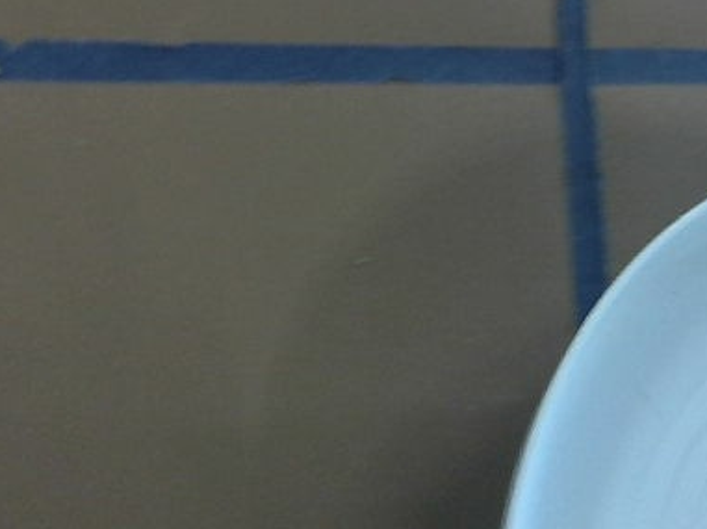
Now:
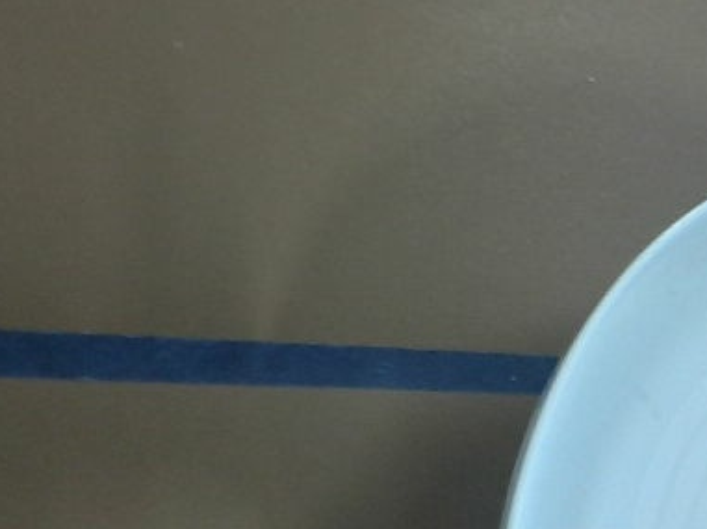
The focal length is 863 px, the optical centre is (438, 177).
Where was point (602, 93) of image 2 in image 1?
out of view
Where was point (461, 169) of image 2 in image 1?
out of view
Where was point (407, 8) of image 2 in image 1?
out of view
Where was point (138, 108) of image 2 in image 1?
out of view
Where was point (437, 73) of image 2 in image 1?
out of view
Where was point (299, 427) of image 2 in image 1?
out of view
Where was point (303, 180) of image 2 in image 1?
out of view
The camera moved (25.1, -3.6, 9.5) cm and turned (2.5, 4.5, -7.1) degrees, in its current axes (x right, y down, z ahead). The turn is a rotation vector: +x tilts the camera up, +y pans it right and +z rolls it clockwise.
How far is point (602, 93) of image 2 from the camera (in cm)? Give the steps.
In image 1: out of view, so can't triangulate
Estimated depth ≈ 24.5 cm
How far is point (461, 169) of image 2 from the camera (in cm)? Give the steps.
In image 1: out of view, so can't triangulate
Estimated depth ≈ 22.4 cm
